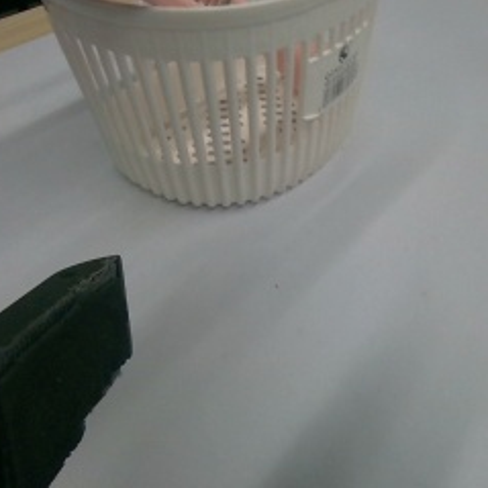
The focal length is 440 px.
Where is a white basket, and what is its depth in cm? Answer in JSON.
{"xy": [223, 117], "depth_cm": 18.7}
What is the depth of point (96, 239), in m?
0.211
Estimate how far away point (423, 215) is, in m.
0.231
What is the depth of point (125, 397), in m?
0.166
